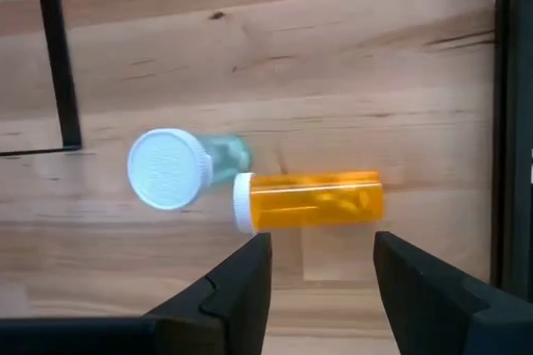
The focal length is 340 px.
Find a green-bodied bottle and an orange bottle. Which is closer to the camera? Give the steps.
Green-bodied bottle: pixel (174, 166), depth ≈ 10.7 cm
Orange bottle: pixel (310, 200), depth ≈ 14.7 cm
Comparison: 10.7 < 14.7
Answer: green-bodied bottle
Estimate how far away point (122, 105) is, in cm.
17.5
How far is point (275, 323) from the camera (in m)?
0.180
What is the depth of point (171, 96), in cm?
17.0
